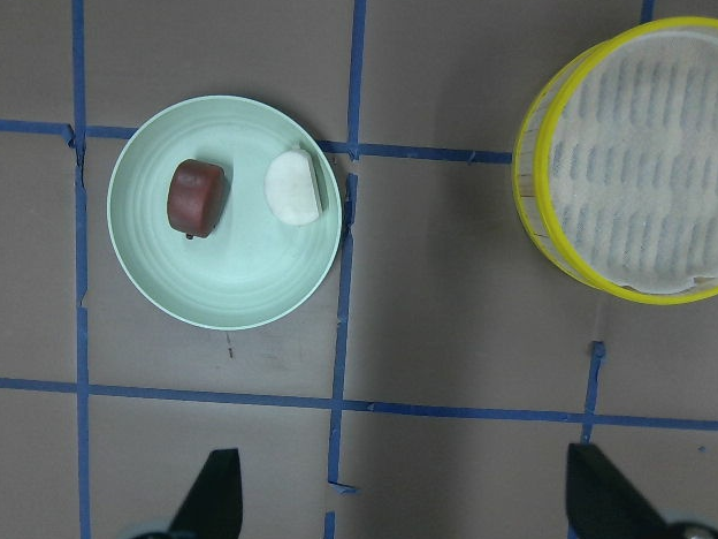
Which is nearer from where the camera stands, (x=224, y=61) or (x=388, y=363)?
(x=224, y=61)

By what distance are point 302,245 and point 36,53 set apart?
0.928ft

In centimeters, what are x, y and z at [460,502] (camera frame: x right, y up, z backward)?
(10.1, -23.1, -52.8)

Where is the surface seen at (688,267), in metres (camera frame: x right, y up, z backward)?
(0.285, 0.001, -0.461)

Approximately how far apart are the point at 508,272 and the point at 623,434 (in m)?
0.199

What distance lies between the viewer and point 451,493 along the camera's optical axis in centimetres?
52.6

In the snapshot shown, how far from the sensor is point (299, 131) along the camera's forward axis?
446mm

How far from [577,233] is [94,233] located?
16.81 inches

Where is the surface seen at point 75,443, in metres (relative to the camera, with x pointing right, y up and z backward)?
(-0.276, -0.170, -0.517)

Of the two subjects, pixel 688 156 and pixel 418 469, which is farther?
pixel 418 469

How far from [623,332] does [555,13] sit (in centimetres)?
29.2

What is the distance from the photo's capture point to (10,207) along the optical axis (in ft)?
1.579

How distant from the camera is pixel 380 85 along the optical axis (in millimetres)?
465

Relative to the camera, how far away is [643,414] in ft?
1.686

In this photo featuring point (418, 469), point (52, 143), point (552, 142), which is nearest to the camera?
point (552, 142)

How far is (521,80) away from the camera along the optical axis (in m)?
0.464

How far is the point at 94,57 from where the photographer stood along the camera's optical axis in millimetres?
461

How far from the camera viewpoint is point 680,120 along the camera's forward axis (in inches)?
17.53

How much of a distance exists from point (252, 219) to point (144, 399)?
0.669 feet

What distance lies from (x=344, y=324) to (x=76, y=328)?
9.88 inches

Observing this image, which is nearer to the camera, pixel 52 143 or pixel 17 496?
pixel 52 143

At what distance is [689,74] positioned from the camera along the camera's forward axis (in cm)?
43.9

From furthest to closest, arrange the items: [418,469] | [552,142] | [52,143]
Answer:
[418,469], [52,143], [552,142]
